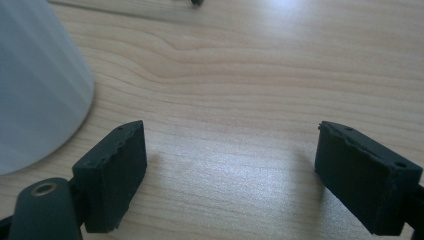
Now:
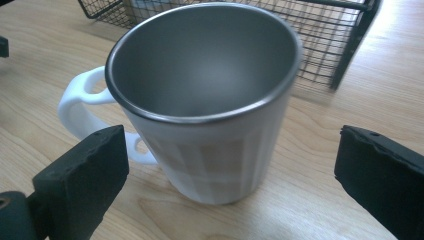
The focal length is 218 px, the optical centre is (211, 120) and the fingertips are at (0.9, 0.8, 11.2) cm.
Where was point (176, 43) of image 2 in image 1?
out of view
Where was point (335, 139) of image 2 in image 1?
[190, 61]
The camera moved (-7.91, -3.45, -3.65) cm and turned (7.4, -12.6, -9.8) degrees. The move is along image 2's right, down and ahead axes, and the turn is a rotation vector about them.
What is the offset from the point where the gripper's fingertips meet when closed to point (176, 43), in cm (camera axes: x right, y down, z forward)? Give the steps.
Same point in image 1: out of view, so can't triangulate
Depth by eye ≈ 12.3 cm
Right of the camera = (x - centre x) * depth / focal length = (176 - 211) * 12.3 / 218 = -2.0 cm
Down from the camera = (y - centre y) * depth / focal length = (43 - 120) * 12.3 / 218 = -4.3 cm
Offset = (right, down, depth) - fingertips = (-2.0, -4.3, 12.3) - (0.9, 0.8, 11.2) = (-2.9, -5.1, 1.1) cm
Would closing now pinch that exact spot? no
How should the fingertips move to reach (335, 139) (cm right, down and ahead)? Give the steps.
Same point in image 1: (190, 61)
Lens distortion: small
Without the rotation = (190, 61) rotated by (-7.4, 12.6, 9.8) degrees = (246, 91)
Disparity in x = 246 - 335 = -89 px
Pixels from centre = 246 - 211 = 35 px
Depth = (focal length * move right - pixels from centre * move ahead) / disparity = (218 * (-7.91) - 35 * (-3.65)) / (-89) = (-1724.38 - (-127.75)) / (-89) = -1596.63 / (-89) = 17.9 cm
Right of the camera = (x - centre x) * depth / focal length = (335 - 211) * 17.9 / 218 = 10.2 cm
Down from the camera = (y - centre y) * depth / focal length = (139 - 120) * 17.9 / 218 = 1.6 cm
Offset = (right, down, depth) - fingertips = (10.2, 1.6, 17.9) - (0.9, 0.8, 11.2) = (9.3, 0.8, 6.7) cm
Would closing now pinch that exact spot? no
